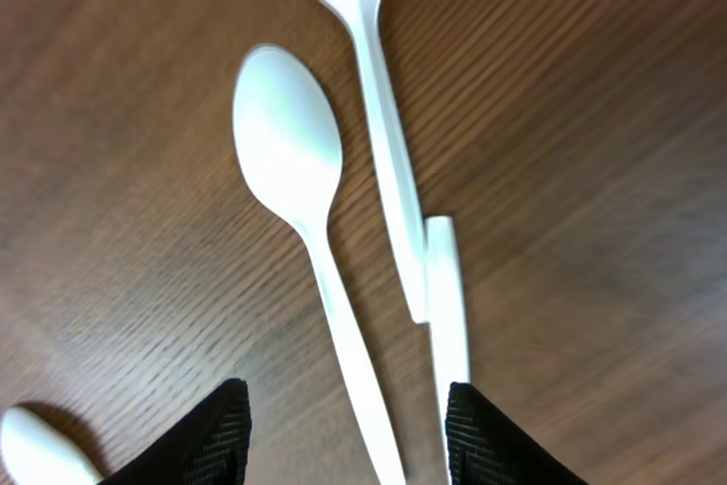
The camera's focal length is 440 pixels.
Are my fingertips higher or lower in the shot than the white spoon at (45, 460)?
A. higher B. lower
A. higher
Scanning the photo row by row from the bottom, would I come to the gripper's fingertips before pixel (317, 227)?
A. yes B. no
A. yes
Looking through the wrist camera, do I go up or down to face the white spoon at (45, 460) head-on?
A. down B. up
A. down
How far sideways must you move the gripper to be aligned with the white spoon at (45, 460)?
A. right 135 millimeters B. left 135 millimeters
B. left 135 millimeters
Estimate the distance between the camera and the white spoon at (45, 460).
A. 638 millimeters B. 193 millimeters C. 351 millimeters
B. 193 millimeters
